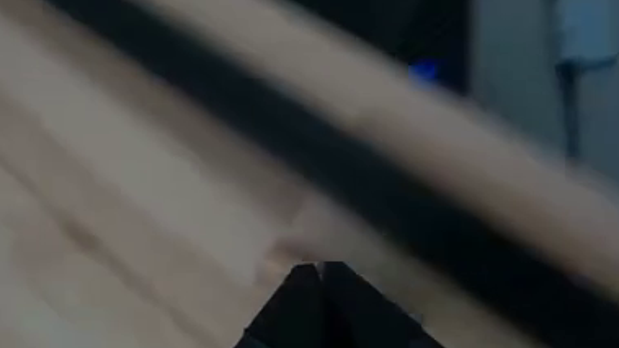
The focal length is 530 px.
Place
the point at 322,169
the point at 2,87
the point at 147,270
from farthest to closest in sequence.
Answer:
the point at 2,87
the point at 147,270
the point at 322,169

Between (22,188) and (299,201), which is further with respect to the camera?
(22,188)

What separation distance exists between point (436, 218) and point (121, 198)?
10.9 centimetres

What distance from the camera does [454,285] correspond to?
14.9 centimetres

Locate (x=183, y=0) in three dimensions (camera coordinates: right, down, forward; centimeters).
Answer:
(-4.0, -5.4, 16.6)

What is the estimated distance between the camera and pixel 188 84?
0.16 metres

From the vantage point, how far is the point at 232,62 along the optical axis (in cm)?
15.6

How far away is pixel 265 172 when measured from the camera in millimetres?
169

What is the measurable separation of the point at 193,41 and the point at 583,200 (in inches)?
4.50

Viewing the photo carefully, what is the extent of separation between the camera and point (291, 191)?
0.17 meters

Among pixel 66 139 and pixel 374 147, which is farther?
pixel 66 139

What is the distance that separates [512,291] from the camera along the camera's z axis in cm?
13.2

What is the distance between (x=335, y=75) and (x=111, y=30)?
0.254ft

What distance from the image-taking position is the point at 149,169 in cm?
18.1

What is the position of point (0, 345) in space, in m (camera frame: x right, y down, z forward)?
(-0.120, 0.067, 0.193)

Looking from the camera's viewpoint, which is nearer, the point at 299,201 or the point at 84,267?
the point at 299,201

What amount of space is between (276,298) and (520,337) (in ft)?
0.28

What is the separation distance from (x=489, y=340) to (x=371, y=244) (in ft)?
0.13

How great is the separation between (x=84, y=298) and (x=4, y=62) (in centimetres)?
10.1

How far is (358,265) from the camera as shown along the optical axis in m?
0.16

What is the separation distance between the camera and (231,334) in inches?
6.58

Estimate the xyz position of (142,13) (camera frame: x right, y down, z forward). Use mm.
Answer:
(-53, -51, 166)

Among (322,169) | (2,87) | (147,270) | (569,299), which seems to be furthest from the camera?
(2,87)
